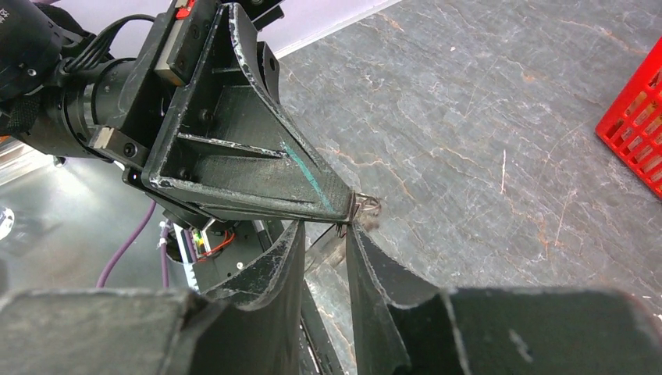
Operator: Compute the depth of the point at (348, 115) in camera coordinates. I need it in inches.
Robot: Its depth is about 21.3 inches.
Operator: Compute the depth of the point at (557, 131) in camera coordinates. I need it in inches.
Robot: Its depth is about 18.7 inches.
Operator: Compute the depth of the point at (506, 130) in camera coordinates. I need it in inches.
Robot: Its depth is about 19.2 inches.
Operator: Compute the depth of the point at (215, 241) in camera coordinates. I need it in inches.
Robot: Its depth is about 19.0 inches.
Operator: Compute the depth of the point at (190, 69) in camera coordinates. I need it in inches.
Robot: Its depth is about 6.1 inches.
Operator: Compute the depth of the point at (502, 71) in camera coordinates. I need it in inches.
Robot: Its depth is about 20.8 inches.
